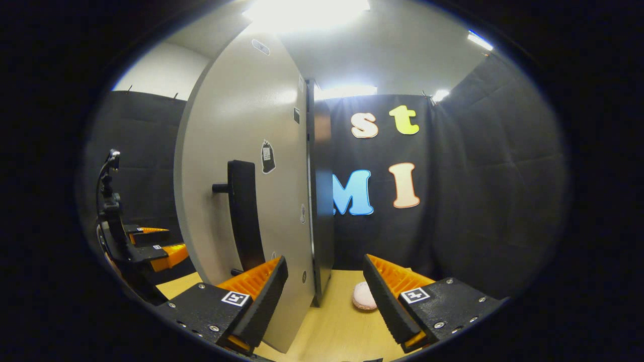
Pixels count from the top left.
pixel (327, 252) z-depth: 0.536 meters
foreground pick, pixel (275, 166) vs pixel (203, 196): pixel (203, 196)
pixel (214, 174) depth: 0.121 meters
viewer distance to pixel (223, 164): 0.133 meters
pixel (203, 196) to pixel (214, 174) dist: 0.027 meters
